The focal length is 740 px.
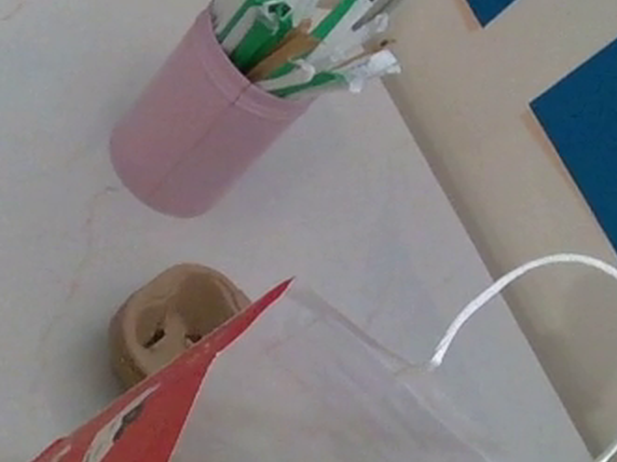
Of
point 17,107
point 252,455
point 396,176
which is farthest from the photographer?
point 396,176

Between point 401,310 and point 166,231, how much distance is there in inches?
10.14

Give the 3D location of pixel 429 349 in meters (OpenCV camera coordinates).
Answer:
(0.118, 0.116, 0.720)

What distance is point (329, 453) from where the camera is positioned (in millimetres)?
321

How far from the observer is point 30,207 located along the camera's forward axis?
20.49 inches

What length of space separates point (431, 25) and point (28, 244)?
617 millimetres

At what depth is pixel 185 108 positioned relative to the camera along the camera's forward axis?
0.52 m

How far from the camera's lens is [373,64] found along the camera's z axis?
495 millimetres

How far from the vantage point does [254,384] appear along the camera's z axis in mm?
309

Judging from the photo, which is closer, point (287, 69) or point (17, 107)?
point (287, 69)

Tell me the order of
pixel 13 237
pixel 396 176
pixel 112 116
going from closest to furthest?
pixel 13 237
pixel 112 116
pixel 396 176

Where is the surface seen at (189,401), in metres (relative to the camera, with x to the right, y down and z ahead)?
(-0.035, 0.051, 0.216)

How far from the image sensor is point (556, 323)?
2.813ft

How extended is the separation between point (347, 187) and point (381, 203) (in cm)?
4.7

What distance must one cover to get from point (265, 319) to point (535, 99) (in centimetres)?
66.4

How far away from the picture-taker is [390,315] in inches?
27.96

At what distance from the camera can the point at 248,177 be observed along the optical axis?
0.68 metres

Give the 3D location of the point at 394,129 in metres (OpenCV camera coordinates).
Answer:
(0.103, -0.122, 0.892)

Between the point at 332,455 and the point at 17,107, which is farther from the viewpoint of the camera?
the point at 17,107

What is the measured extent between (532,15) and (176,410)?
0.76 meters

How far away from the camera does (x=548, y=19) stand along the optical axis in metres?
0.84

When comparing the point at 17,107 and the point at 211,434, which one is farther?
the point at 17,107

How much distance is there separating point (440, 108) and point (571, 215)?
8.43 inches
